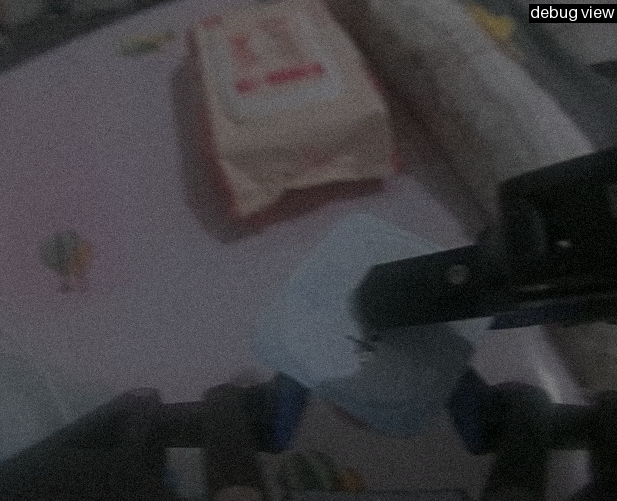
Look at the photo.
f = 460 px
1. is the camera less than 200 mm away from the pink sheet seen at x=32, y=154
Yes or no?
No.
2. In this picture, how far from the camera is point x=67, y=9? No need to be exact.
Close to 1363 mm.
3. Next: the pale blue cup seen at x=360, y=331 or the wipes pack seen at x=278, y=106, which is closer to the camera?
The pale blue cup is closest.
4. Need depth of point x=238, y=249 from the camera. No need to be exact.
285 mm.
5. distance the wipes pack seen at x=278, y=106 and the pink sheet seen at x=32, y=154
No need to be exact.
~222 mm
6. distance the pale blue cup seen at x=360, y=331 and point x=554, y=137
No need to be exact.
It's about 187 mm.
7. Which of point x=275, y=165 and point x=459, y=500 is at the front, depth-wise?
Point x=459, y=500 sits closer.
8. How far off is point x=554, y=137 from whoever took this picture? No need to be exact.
Close to 239 mm.
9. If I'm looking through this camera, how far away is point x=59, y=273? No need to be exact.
Somewhere near 282 mm.
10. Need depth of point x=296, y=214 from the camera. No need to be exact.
About 295 mm from the camera.
